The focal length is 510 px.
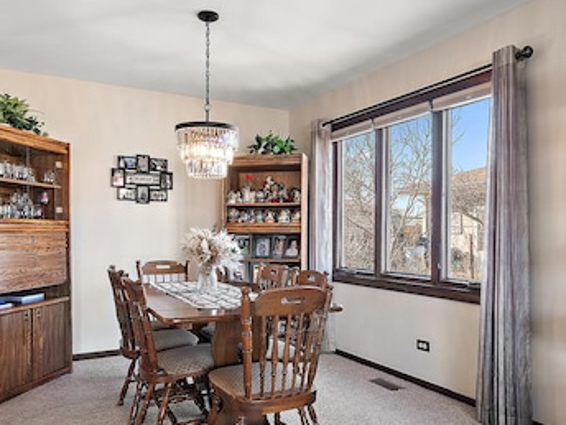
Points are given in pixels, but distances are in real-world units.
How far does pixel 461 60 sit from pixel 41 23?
3112mm

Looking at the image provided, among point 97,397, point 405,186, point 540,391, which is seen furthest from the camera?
point 405,186

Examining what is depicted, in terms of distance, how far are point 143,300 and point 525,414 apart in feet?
8.11

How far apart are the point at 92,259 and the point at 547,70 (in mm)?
4238

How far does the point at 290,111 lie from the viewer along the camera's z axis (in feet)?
20.6

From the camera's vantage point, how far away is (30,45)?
4.22 m

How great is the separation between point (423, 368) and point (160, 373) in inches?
90.1

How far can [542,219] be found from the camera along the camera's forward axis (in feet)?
10.8

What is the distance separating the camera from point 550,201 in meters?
3.26

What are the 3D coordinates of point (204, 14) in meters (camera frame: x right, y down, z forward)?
(-0.54, -1.35, 3.61)

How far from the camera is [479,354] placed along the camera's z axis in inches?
134

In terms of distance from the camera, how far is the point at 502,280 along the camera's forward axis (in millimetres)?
3267

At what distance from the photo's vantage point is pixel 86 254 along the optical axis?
5.08 meters

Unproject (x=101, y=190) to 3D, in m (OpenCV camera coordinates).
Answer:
(-1.84, -0.21, 5.19)

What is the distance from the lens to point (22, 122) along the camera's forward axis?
4132 millimetres

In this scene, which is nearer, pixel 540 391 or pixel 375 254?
pixel 540 391

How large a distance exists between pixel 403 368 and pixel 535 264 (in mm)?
1568

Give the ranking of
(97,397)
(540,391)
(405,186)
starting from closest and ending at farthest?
(540,391) → (97,397) → (405,186)

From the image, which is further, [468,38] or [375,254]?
[375,254]

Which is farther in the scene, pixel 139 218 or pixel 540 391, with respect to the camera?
pixel 139 218

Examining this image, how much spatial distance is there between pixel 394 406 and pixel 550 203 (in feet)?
5.78

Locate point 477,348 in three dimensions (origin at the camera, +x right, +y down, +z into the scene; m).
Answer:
(1.40, 0.98, 3.62)

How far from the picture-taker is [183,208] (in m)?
5.59
